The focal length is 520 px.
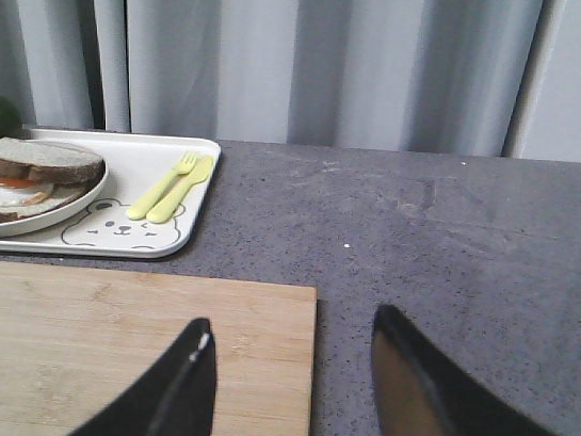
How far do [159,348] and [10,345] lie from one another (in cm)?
10.4

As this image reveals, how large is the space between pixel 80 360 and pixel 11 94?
0.560 m

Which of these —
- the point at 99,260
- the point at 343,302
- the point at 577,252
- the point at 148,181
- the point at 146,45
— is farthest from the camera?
the point at 146,45

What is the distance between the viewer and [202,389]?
0.099 m

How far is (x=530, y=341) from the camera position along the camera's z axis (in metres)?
0.425

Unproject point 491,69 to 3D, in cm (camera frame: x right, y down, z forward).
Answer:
(26.5, -19.5, 69.4)

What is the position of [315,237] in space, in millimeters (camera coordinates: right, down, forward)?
(25, 20, 540)

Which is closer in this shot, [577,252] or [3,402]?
[3,402]

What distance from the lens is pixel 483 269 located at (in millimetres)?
506

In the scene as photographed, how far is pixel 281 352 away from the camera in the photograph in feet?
1.244

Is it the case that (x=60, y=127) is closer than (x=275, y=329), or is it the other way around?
(x=275, y=329)

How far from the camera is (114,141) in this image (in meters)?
0.700

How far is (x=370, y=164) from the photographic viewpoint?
0.693m

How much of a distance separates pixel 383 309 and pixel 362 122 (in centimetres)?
65.1

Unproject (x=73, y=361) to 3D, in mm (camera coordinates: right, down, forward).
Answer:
(-149, 99, 364)

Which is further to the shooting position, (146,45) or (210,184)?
(146,45)

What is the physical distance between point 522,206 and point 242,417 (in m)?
0.434

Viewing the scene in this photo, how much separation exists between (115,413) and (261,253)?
1.424ft

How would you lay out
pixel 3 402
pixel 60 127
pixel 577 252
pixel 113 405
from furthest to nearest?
1. pixel 60 127
2. pixel 577 252
3. pixel 3 402
4. pixel 113 405

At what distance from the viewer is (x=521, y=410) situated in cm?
36.7

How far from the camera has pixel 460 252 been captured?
52.9cm

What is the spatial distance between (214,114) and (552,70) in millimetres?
456

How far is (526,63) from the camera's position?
69.6 cm
